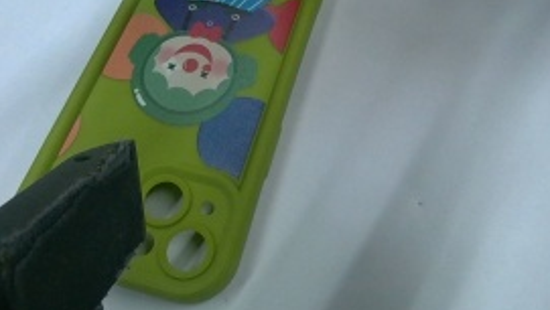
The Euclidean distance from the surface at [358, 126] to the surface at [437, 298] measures 65mm.
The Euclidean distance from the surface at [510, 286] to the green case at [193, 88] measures 128mm.
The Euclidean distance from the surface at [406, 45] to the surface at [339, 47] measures 28mm.
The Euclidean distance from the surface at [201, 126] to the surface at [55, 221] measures 93mm.
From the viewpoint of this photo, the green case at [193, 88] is 163mm away.
